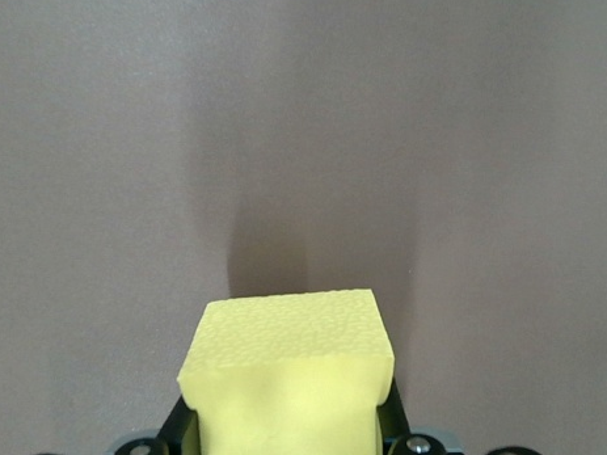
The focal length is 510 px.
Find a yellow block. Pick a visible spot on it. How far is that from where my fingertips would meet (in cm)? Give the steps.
Where the fingertips would meet: pixel (292, 400), depth: about 16.4 cm
Yellow block: pixel (286, 376), depth: about 13.0 cm
Forward = object depth - fingertip depth = 13.0 - 16.4 = -3.4 cm
Right of the fingertips: about 0.1 cm
Down from the fingertips: about -1.8 cm
Distance = sqrt(forward^2 + right^2 + down^2) = sqrt((-3.4)^2 + 0.1^2 + (-1.8)^2) = 3.8 cm
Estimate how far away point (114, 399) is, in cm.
20.9
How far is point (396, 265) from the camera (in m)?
0.212
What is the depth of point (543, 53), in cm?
20.5
